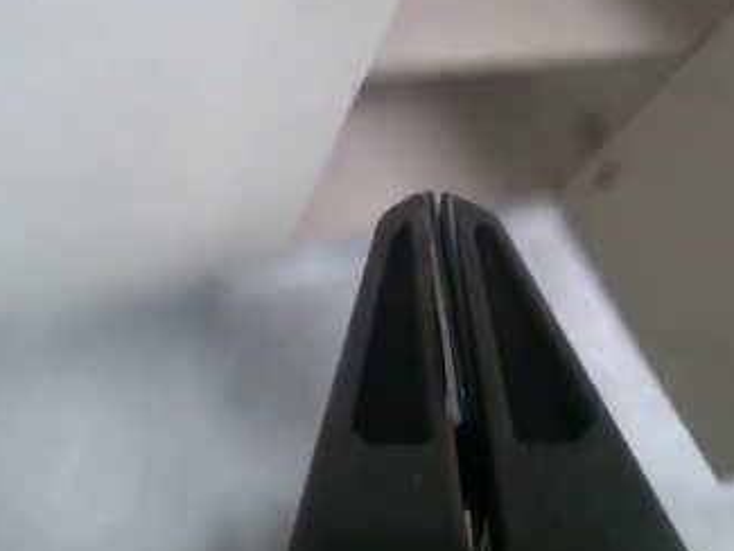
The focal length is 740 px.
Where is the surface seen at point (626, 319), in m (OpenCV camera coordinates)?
(0.324, 0.055, 0.917)

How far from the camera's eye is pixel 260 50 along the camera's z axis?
462 millimetres

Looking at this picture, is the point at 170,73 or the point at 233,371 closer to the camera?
the point at 170,73

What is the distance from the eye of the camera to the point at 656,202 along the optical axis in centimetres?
82.3

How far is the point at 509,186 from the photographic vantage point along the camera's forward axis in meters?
0.914

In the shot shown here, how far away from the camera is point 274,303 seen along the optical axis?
2.911ft

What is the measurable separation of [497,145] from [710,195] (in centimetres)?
26.7

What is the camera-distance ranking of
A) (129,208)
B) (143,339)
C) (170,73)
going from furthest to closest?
(143,339)
(129,208)
(170,73)

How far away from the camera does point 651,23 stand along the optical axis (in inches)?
27.67

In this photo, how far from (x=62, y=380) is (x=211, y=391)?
0.153m

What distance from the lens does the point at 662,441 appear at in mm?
966

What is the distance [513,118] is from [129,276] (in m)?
0.521

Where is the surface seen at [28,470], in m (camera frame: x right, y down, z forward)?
(-0.330, 0.190, 0.728)

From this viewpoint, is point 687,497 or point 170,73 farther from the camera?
point 687,497

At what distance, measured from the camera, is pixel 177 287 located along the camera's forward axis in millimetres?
852

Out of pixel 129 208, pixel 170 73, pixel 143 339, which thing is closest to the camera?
pixel 170 73

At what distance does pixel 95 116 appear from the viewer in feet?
1.540

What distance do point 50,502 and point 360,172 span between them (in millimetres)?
463

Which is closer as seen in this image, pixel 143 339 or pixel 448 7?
pixel 448 7

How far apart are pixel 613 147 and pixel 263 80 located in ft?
1.639

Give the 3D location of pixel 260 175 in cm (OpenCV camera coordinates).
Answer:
(-9.0, -8.5, 62.5)

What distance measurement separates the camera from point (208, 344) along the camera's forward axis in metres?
0.840

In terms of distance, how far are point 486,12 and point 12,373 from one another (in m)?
0.577
